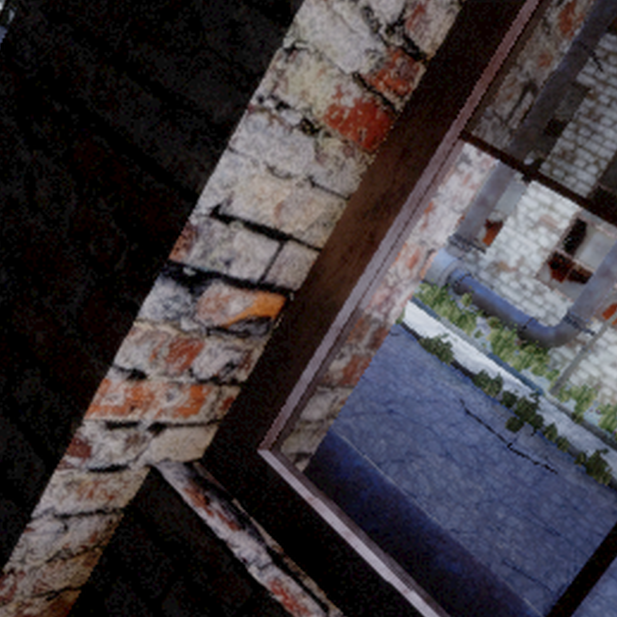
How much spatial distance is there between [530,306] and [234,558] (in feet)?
67.9

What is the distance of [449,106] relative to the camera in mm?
1251

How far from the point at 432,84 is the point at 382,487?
252 cm

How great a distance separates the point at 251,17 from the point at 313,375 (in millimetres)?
604

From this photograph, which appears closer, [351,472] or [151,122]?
[151,122]

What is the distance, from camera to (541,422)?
12351 millimetres

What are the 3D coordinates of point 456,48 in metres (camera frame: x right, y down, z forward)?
(0.25, -0.42, 1.26)

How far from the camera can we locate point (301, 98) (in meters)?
1.13

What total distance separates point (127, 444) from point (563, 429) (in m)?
13.5

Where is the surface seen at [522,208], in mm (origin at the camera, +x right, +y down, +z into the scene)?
(6175, -2813, 21441)

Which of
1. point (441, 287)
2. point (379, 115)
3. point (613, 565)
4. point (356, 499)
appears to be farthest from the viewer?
point (441, 287)

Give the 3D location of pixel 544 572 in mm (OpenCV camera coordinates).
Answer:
(2290, 2555, 7061)

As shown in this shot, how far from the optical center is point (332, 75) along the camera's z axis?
45.2 inches

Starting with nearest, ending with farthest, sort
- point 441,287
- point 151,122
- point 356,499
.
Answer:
1. point 151,122
2. point 356,499
3. point 441,287

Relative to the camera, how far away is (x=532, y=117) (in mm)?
20299

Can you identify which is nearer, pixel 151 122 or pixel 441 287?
pixel 151 122

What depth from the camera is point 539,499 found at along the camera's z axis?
911 cm

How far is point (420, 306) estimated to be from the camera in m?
17.5

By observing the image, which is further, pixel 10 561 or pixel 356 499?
pixel 356 499

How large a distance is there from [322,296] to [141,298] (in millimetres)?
337

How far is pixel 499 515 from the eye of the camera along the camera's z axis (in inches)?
309

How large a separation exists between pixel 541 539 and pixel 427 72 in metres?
7.54

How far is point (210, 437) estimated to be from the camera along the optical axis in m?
1.45
